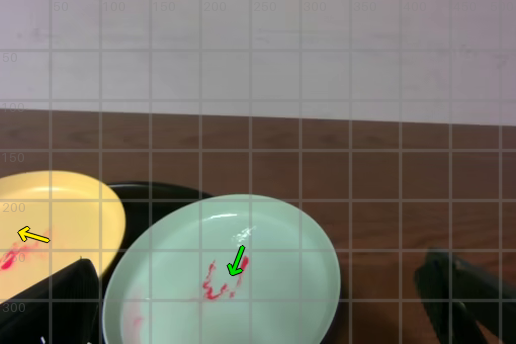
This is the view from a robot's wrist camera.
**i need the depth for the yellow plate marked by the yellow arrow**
31.4 cm

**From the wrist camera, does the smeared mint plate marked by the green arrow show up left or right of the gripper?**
left

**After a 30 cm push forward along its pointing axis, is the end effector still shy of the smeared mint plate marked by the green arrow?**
no

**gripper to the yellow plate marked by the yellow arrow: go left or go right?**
left

